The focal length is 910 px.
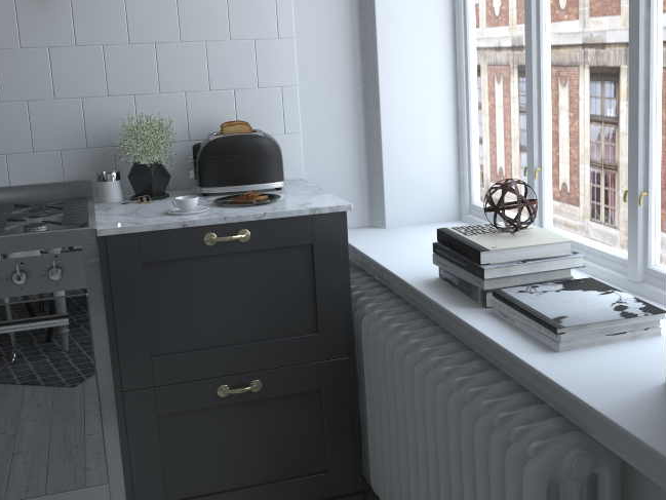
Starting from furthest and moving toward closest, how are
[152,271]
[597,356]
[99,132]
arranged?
[99,132] > [152,271] > [597,356]

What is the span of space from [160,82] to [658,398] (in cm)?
207

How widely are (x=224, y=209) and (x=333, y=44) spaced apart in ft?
2.80

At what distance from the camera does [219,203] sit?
2.80 metres

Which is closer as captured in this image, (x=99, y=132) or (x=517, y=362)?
(x=517, y=362)

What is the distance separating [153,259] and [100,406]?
447mm

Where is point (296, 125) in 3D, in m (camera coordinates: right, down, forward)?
(-0.13, -0.44, 3.26)

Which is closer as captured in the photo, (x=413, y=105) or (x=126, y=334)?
(x=126, y=334)

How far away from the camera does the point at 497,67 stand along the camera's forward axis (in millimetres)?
3038

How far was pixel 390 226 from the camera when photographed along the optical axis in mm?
3334

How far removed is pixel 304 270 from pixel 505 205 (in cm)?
64

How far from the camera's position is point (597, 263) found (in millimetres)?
2499

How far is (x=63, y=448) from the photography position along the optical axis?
2.65 m

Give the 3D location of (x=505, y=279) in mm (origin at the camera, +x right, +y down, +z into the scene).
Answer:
(435, 75, 2275)

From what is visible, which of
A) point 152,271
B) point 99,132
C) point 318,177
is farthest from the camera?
point 318,177

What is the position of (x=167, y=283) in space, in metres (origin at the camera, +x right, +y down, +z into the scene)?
(-0.47, 0.10, 2.64)

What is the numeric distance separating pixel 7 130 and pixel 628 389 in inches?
86.2

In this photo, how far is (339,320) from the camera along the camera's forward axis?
2.78 metres

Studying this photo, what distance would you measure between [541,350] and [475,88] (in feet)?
5.02

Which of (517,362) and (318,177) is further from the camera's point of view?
(318,177)

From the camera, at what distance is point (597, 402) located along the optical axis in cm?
163

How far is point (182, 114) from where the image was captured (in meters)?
3.15

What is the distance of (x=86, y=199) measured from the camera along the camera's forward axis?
304cm
